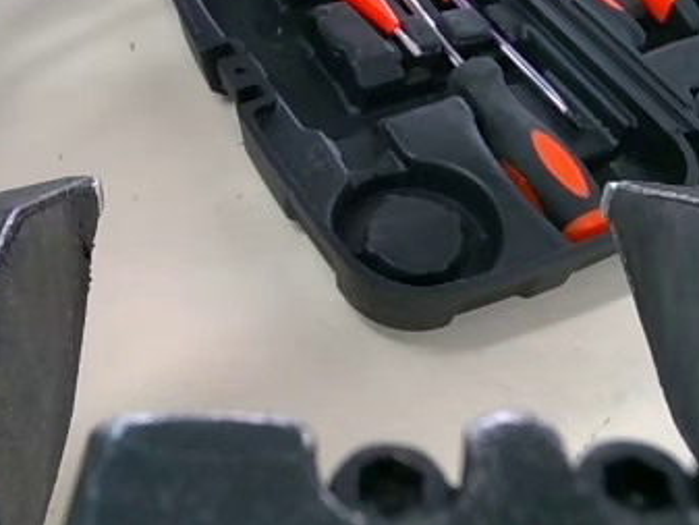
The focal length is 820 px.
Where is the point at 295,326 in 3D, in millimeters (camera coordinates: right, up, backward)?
(-17, -20, -264)

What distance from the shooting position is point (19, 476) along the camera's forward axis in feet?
0.232

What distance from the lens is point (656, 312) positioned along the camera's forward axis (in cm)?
9.3

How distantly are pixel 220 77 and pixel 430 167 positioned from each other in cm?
9.5

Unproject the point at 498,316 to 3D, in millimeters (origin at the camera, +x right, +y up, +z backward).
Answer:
(48, -17, -268)

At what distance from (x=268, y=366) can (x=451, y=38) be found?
6.07 inches

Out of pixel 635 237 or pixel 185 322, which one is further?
pixel 185 322

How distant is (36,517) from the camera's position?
2.93 inches

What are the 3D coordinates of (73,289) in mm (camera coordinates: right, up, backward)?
(-31, -3, -92)

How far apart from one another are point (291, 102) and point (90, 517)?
0.272 meters

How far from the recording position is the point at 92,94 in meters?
0.326

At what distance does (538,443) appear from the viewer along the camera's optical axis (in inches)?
2.17

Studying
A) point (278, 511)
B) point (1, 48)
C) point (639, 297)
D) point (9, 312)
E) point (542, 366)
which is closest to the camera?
point (278, 511)

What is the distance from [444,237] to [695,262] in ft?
0.620

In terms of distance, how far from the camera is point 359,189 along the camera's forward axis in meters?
0.279

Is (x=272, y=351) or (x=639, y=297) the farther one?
(x=272, y=351)

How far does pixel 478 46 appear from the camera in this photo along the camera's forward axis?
323mm

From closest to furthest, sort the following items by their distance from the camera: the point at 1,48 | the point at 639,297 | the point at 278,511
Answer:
the point at 278,511, the point at 639,297, the point at 1,48

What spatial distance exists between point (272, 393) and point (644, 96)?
173 mm

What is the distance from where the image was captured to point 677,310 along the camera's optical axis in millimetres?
88

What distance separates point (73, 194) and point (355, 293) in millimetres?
172

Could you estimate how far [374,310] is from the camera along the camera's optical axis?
261mm

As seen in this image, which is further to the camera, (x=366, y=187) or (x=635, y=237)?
(x=366, y=187)
